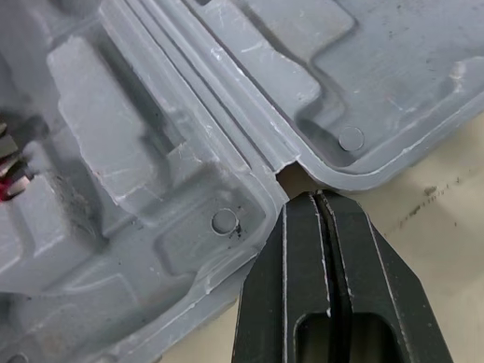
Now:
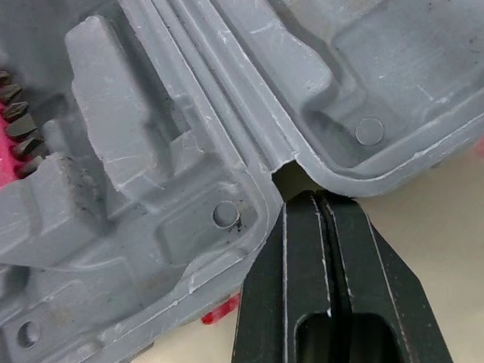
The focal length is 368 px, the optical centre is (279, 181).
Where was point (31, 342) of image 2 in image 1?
out of view
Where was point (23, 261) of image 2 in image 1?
[12, 287]
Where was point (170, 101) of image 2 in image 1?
[161, 116]
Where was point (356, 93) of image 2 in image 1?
[337, 105]
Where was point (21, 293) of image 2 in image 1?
[5, 325]
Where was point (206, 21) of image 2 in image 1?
[197, 43]
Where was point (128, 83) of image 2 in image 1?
[120, 101]
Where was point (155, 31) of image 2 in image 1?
[144, 52]
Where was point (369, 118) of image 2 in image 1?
[352, 125]
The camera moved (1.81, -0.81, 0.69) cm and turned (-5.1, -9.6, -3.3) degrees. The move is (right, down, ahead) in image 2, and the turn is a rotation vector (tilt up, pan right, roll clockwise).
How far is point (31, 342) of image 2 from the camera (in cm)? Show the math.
In image 1: out of view, so can't triangulate
Depth by eye ≈ 11.2 cm
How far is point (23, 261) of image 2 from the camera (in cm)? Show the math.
In image 1: (12, 287)
Lens distortion: small
Corrected for the turn = (12, 287) rotated by (5.1, 9.6, 3.3) degrees = (96, 232)
Disparity in x = 96 - 23 = 73 px
Pixels from centre = 96 - 279 = -183 px
Depth = (focal length · move right - pixels from centre · move ahead) / disparity = (368 · 1.81 - (-183) · 0.69) / 73 = (666.08 - (-126.27)) / 73 = 792.35 / 73 = 10.9 cm
